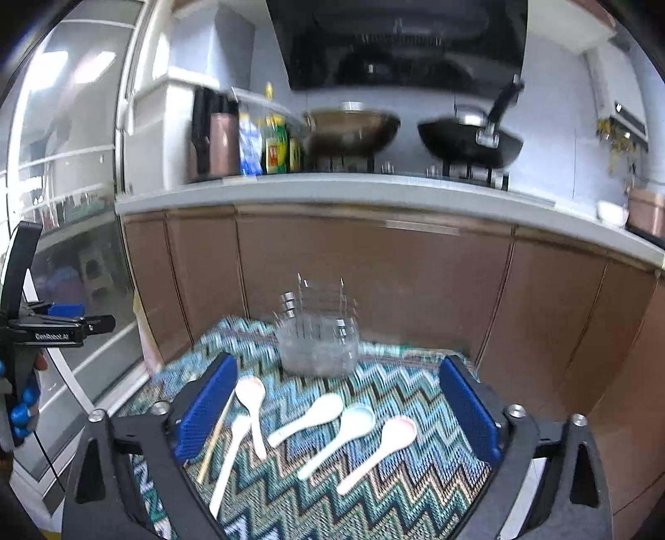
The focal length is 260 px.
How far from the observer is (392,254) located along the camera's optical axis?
1.533 feet

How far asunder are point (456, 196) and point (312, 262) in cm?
30.3

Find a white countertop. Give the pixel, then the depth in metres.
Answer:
[374, 191], 0.421 metres

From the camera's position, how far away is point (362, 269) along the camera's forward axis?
495 mm

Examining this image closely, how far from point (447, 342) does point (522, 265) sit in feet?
0.760

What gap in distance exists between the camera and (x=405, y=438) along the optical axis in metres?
0.313

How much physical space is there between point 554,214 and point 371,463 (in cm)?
52.2

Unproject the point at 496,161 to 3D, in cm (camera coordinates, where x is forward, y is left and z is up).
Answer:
(51.4, -40.6, 31.3)

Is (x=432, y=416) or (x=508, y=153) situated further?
(x=508, y=153)

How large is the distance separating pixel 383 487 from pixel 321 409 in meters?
0.164

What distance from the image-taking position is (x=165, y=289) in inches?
26.75

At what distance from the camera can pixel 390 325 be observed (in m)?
0.532

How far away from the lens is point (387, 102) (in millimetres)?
808

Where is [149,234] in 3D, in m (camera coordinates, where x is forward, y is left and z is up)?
(0.610, 0.571, 0.147)

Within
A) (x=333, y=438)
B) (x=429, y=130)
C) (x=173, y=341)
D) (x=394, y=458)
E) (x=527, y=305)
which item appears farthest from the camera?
(x=173, y=341)

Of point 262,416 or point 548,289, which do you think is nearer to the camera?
point 262,416

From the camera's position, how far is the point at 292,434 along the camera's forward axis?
33.6 centimetres

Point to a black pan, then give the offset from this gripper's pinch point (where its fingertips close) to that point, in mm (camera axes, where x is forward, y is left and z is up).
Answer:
(470, 141), offset (366, -320, 380)

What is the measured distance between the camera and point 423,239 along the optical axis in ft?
1.443

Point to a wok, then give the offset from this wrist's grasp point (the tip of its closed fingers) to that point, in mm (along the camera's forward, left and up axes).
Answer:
[349, 129], offset (438, -28, 426)
